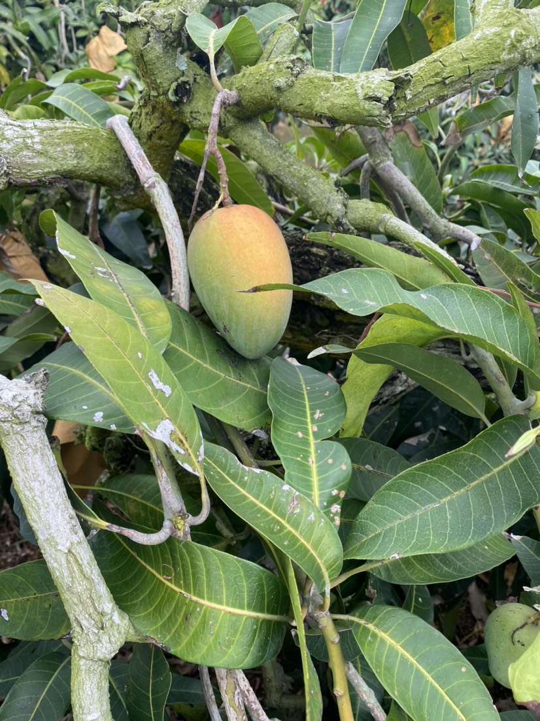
> Camera-to-mango leaf at pixel (197, 600) range? Give it in cm. Tell me briefly.
46.4 cm, roughly.
> What's the range from the camera to the mango at pixel (240, 268)? Give it in cm. Tell me briefly.
About 54.4 cm from the camera.
> Need depth of the small branch at pixel (160, 206) from the camera. Give it in cm. Tell me briefly.
59.8 cm from the camera.
> Estimate the distance between the camera and the surface at (245, 237). Give it in cm. Tell me briefly.
Its depth is about 55.2 cm.
> Which is more close to camera, the surface at (505, 267) or the surface at (242, 504)? Tell me briefly.
The surface at (242, 504) is the nearer one.
